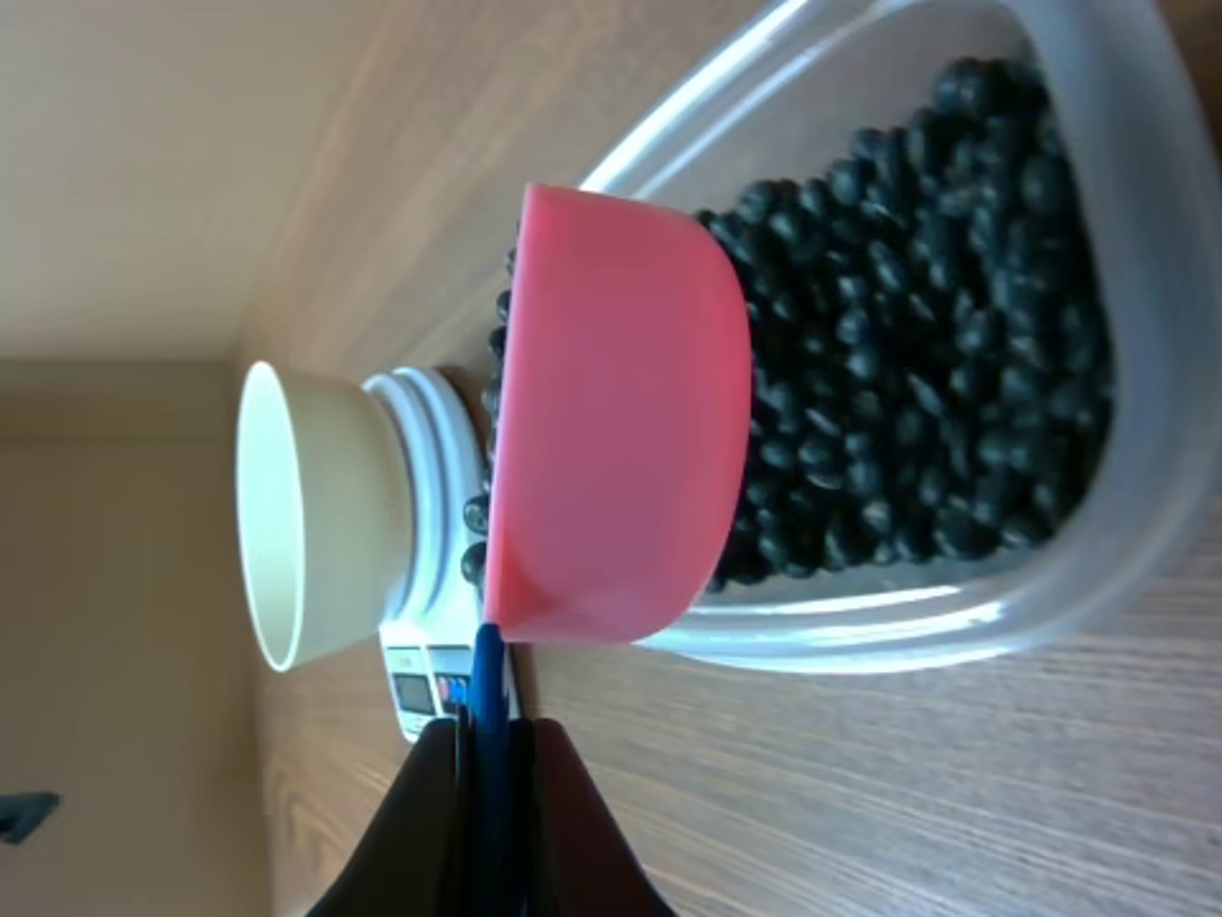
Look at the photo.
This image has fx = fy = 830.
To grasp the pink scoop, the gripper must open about 34 millimetres.
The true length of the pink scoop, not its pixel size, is 62 millimetres.
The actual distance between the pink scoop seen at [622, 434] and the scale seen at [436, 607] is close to 349 millimetres.
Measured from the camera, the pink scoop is 109 millimetres away.
